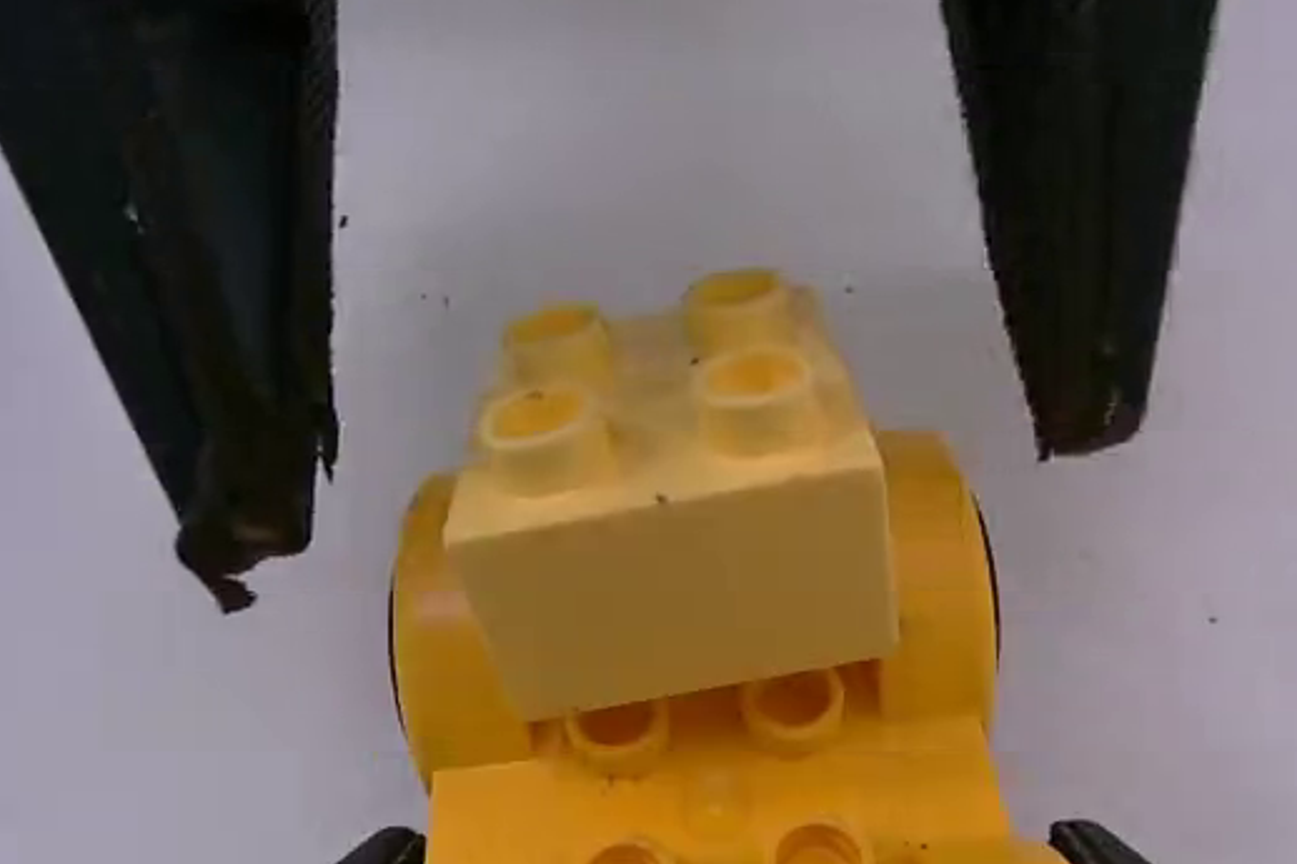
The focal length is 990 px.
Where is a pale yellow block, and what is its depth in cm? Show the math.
Position in the image: (692, 599)
Opposite edges: (444, 531), (882, 450)
Span in the image = sqrt((882 - 444)^2 + (531 - 450)^2) = 445 px
Real span ≈ 3.4 cm
Depth = focal length * real span / span in the image = 990 * 3.4 / 445 = 7.6 cm
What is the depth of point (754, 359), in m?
0.080
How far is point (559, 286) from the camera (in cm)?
16.5
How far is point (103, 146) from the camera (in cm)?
6.6
